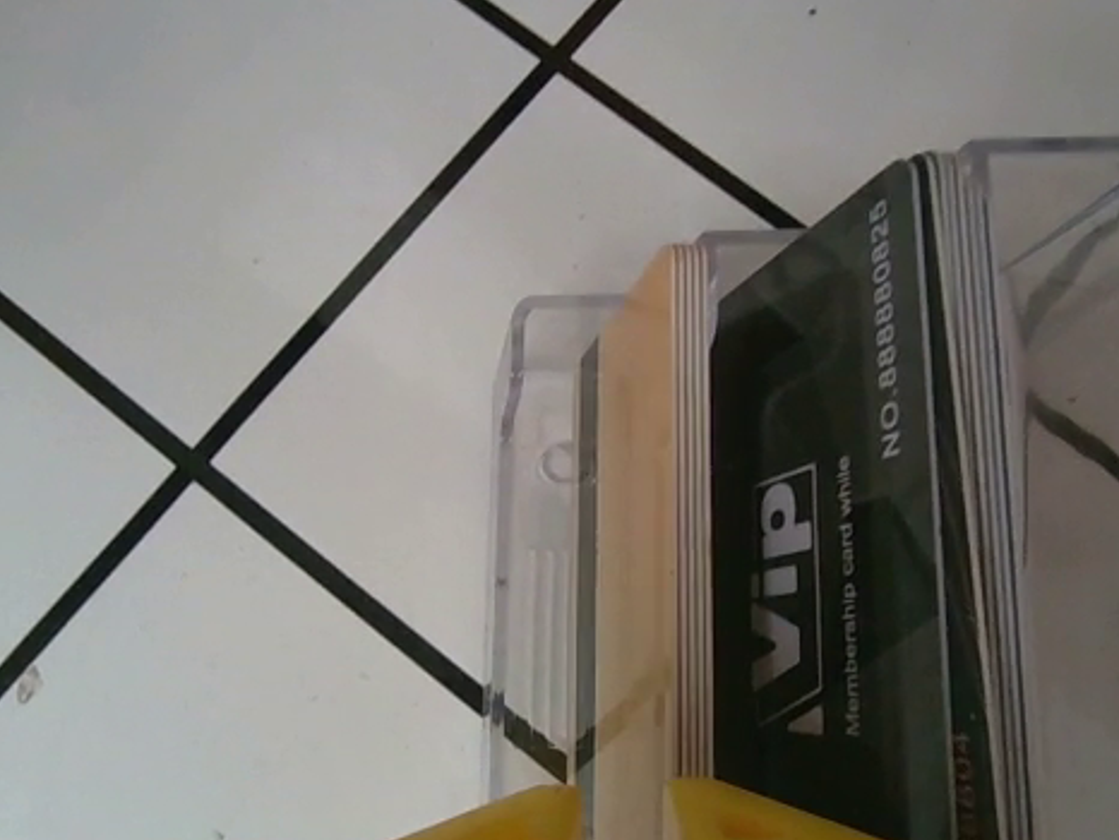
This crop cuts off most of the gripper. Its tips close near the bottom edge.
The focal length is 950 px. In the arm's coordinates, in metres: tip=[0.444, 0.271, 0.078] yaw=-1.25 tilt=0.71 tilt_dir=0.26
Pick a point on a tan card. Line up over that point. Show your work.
Tan card: pixel (639, 618)
Going straight down, the gripper lands at: (616, 811)
Offset right in the image ≈ 0.003 m
Offset up in the image ≈ 0.023 m
Image right, in the arm's axes = (cos(yaw), sin(yaw)) = (cos(-1.25), sin(-1.25)) = (0.315, -0.949)
Image up, in the arm's axes = (-sin(yaw), cos(yaw)) = (0.949, 0.315)
Move = offset right × image right + offset up × image up = 0.003 × (0.315, -0.949) + 0.023 × (0.949, 0.315) = (0.023, 0.004) m
New position = tip + move = (0.444, 0.271) + (0.023, 0.004) = (0.467, 0.275) m
Distance to move = √(0.023² + 0.004²) = 0.023 m
Already lined up (within 0.02 m)? 0.023 ≥ 0.02, so no
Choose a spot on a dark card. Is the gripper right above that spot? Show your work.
Dark card: pixel (822, 546)
Going straight down, the gripper lands at: (616, 811)
Offset right in the image ≈ 0.020 m
Offset up in the image ≈ 0.027 m
Image right, in the arm's axes = (cos(yaw), sin(yaw)) = (cos(-1.25), sin(-1.25)) = (0.315, -0.949)
Image up, in the arm's axes = (-sin(yaw), cos(yaw)) = (0.949, 0.315)
Move = offset right × image right + offset up × image up = 0.020 × (0.315, -0.949) + 0.027 × (0.949, 0.315) = (0.032, -0.010) m
New position = tip + move = (0.444, 0.271) + (0.032, -0.010) = (0.476, 0.261) m
Distance to move = √(0.032² + (-0.010)²) = 0.034 m
Lined up (within 0.02 m)? 0.034 ≥ 0.02, so no
